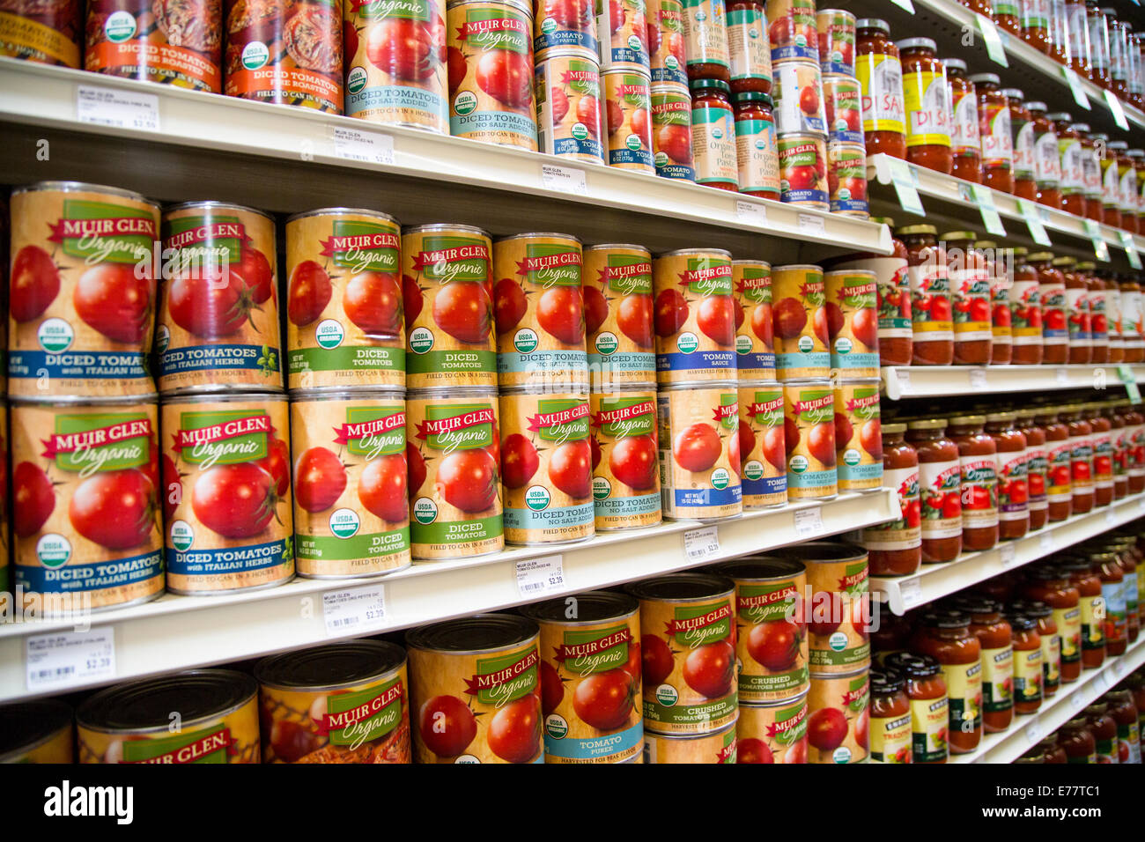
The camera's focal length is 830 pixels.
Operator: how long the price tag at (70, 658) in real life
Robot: Maybe 50 millimeters.
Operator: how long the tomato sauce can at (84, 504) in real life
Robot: Maybe 122 millimeters.
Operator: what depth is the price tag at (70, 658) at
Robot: It's about 469 millimeters away.
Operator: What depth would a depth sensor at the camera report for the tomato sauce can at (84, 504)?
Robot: Roughly 494 millimeters from the viewpoint.
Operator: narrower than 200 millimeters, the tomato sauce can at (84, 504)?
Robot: yep
